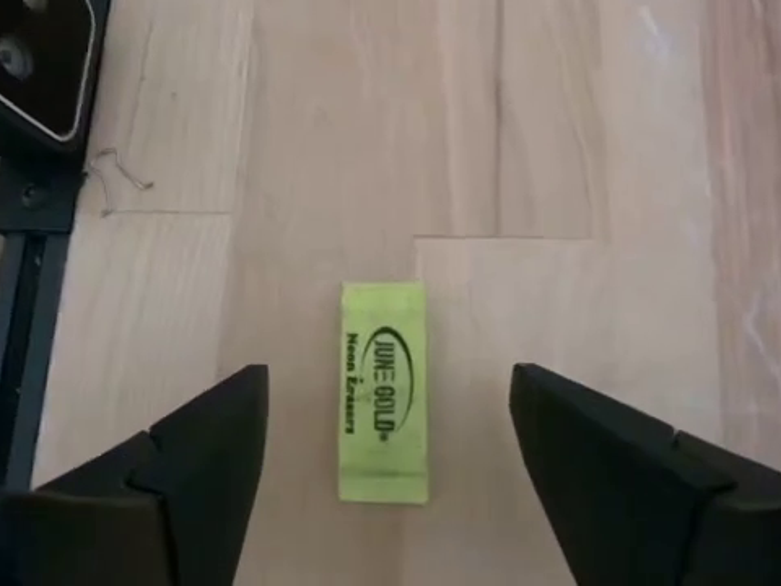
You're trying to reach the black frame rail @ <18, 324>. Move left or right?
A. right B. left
B
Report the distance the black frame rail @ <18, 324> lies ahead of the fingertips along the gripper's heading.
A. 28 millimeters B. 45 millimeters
A
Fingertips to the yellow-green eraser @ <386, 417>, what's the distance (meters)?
0.011 meters
